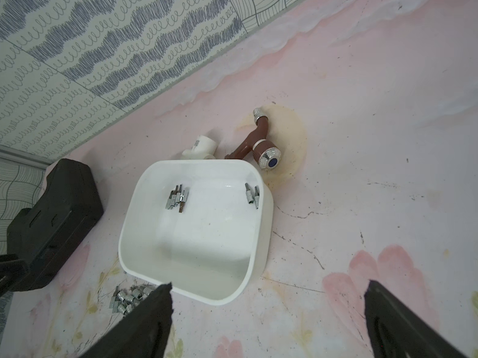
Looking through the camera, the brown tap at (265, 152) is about 29.3 centimeters away.
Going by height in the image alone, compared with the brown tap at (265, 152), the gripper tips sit lower.
